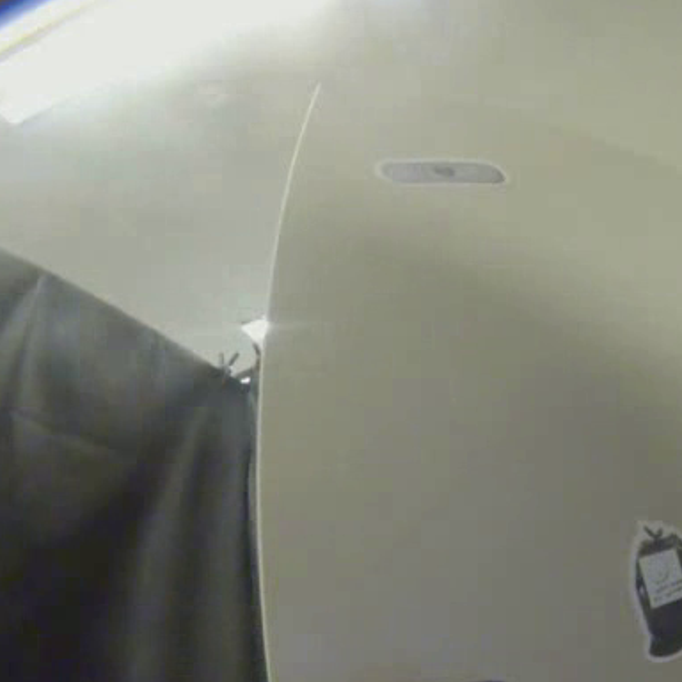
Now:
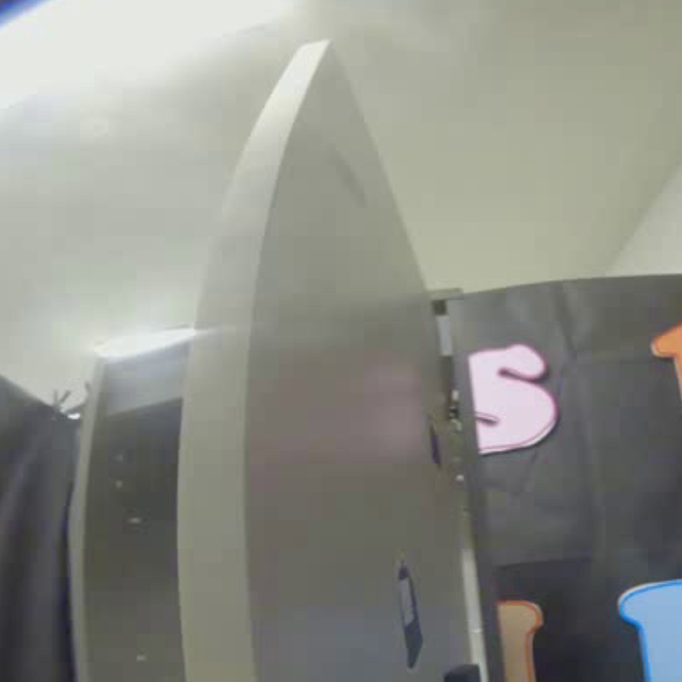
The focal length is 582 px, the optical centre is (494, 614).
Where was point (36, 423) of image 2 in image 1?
[205, 385]
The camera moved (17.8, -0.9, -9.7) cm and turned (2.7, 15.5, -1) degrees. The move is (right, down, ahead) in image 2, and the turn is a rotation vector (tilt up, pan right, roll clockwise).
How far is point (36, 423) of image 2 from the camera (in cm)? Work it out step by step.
Match in image 1: (205, 385)
Lens distortion: too large to triangulate
Estimated depth ≈ 85.1 cm
